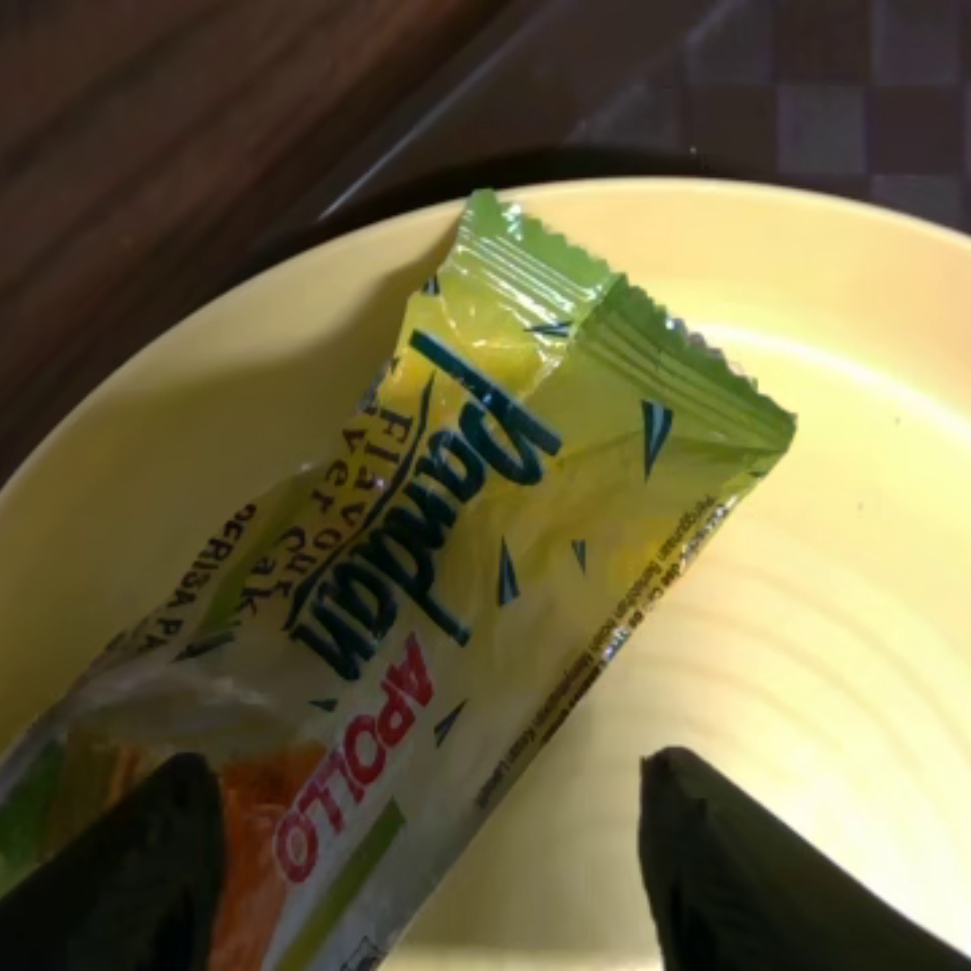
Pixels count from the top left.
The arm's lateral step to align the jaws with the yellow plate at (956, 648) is 6.8 centimetres to the right.
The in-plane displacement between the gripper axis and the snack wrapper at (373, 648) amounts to 0.4 centimetres to the left and 1.1 centimetres up.
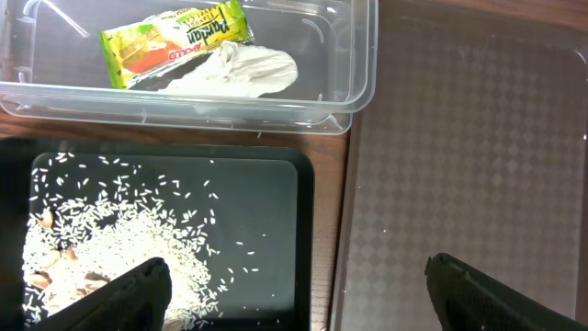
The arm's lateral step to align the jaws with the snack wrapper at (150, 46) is 13.4 centimetres to the left.
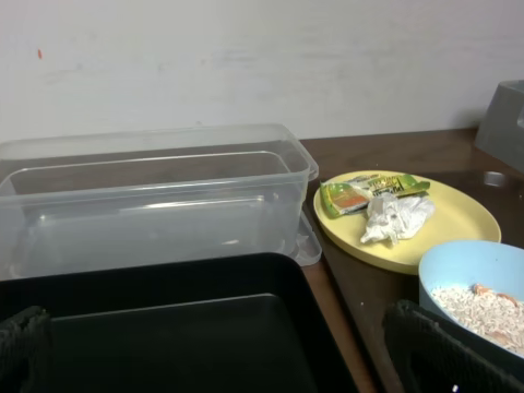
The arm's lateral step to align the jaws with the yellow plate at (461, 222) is 27.6 centimetres to the right.
